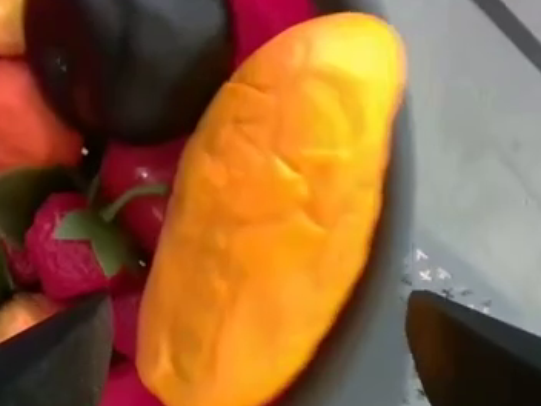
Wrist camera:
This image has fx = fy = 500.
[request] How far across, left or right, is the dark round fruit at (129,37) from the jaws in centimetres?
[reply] Approximately 3 cm left.
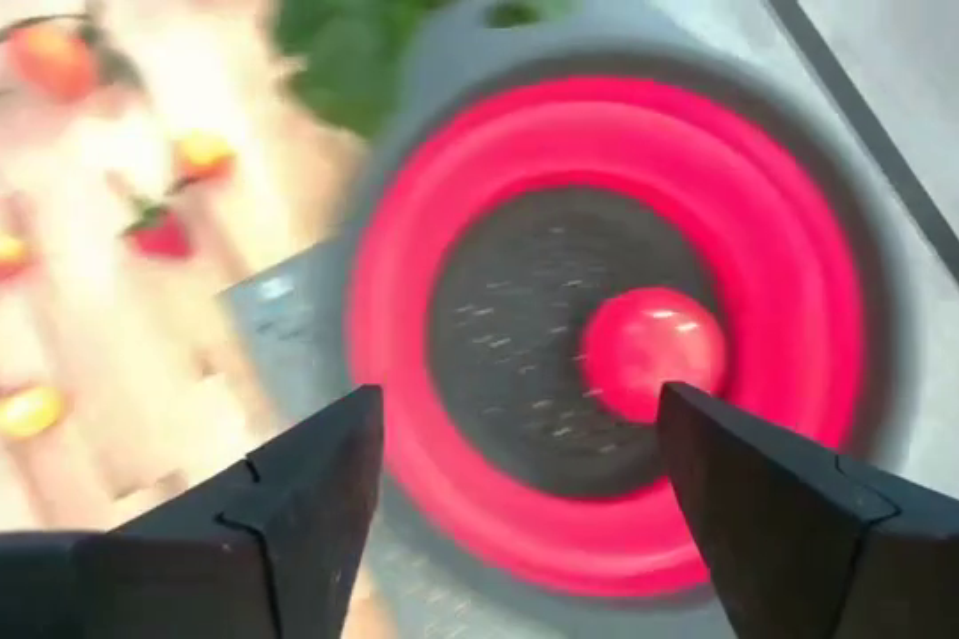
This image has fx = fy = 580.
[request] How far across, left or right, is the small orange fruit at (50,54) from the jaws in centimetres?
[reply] Approximately 29 cm left.
